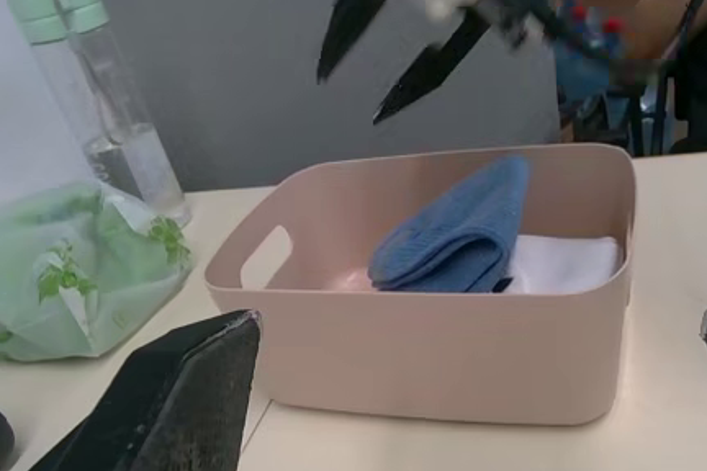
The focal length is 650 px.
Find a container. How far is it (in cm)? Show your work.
Position in the image: (59, 13)
Edges: (67, 121), (136, 87)
Span in pixels = √((136 − 67)² + (121 − 87)²) = 77 px
Physical span ≈ 7.2 cm
Distance = focal length × physical span ÷ span in pixels = 650 × 7.2 ÷ 77 = 60.8 cm
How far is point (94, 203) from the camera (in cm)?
57.2
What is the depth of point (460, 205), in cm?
40.9
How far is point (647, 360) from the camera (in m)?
0.374
